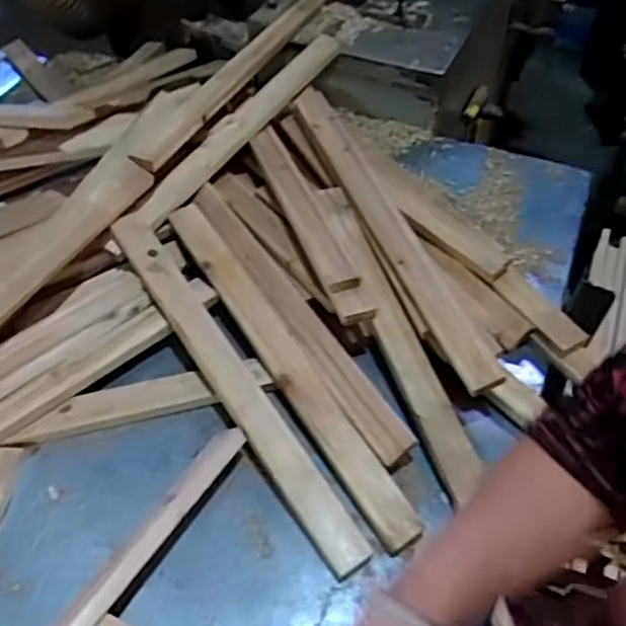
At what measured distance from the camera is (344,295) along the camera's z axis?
28.67 inches

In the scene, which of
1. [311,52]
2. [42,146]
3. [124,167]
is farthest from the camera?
[311,52]

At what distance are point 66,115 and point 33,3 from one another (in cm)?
76.4

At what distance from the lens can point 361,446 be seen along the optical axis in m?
0.659

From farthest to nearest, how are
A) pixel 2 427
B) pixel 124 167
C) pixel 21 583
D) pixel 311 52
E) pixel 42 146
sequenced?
pixel 311 52
pixel 42 146
pixel 124 167
pixel 2 427
pixel 21 583

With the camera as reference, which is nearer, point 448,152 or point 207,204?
point 207,204

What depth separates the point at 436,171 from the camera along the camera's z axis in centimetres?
105.3

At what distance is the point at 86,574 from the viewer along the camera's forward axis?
0.596 meters

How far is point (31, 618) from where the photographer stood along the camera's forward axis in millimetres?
567

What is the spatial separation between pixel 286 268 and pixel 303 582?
0.383 metres

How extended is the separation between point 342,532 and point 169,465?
7.82 inches

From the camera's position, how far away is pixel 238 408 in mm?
677

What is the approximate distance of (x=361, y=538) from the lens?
2.010 ft

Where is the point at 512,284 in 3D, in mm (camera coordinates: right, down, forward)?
(257, -37, 816)

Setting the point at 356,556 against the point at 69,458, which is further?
the point at 69,458

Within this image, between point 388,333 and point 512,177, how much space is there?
0.450 m

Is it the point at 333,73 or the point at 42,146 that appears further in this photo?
the point at 333,73

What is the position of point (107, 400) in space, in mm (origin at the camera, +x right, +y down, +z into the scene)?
(-226, 97, 698)

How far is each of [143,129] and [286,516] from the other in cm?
66.3

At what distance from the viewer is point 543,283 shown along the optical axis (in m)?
0.852

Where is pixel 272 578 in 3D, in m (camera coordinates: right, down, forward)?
(-0.038, 0.251, 0.597)

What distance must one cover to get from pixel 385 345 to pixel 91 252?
15.97 inches

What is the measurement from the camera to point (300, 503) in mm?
634
